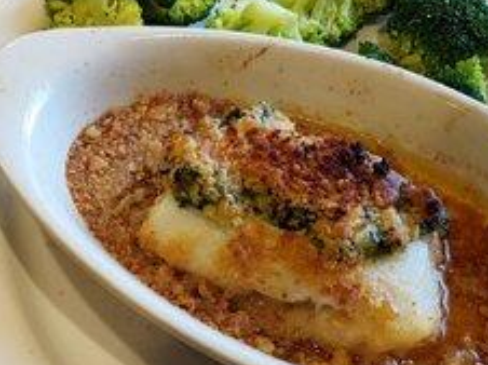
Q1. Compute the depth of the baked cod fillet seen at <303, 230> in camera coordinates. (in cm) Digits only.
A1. 34.9

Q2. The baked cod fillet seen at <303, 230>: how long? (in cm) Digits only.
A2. 9.5

